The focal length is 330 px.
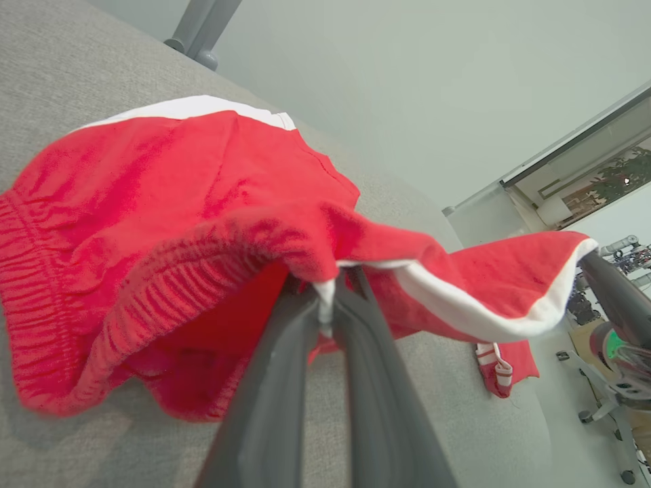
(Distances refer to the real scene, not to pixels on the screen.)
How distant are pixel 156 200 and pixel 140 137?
0.04 m

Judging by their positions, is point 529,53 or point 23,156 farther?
point 529,53

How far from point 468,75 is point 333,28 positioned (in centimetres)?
34.9

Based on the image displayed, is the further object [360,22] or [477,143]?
[477,143]

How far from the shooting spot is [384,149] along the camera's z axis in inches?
35.40

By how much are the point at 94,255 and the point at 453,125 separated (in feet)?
3.01

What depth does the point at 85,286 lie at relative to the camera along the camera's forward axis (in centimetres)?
13.3

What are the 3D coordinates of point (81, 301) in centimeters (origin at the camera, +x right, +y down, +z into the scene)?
(-10.0, 2.4, 13.0)

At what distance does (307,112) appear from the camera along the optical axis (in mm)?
752

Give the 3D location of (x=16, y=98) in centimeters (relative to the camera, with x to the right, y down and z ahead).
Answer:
(-17.1, -8.1, 16.7)

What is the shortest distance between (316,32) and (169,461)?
2.247 ft

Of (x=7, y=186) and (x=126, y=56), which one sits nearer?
(x=7, y=186)

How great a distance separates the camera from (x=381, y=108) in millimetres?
784

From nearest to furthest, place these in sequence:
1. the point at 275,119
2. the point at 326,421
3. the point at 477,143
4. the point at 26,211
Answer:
the point at 26,211 → the point at 326,421 → the point at 275,119 → the point at 477,143

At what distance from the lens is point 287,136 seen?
1.144 feet

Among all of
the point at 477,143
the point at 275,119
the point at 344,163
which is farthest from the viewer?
the point at 477,143

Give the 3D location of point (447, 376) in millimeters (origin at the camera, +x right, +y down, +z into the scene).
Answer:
(123, 133, 337)

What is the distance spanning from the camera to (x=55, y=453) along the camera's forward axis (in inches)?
4.64

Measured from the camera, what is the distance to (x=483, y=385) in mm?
385

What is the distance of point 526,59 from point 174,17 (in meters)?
0.75

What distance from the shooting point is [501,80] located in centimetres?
78.3

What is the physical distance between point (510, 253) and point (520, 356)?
0.26 metres

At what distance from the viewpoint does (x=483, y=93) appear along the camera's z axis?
0.80 meters
